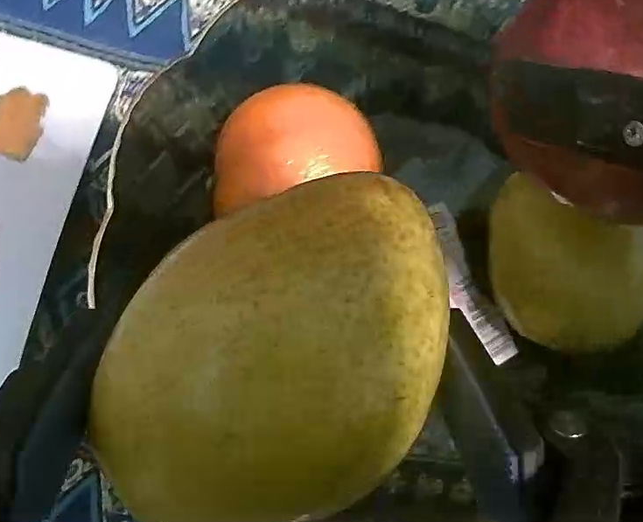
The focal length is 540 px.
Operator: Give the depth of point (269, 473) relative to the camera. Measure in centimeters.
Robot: 7.9 centimeters
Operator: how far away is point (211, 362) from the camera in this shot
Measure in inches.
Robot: 3.1 inches
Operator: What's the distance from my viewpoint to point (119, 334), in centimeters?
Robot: 8.7 centimeters
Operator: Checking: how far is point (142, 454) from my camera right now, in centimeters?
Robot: 8.0 centimeters
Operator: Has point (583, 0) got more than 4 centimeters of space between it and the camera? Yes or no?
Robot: yes
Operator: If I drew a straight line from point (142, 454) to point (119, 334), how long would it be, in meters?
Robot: 0.021 meters
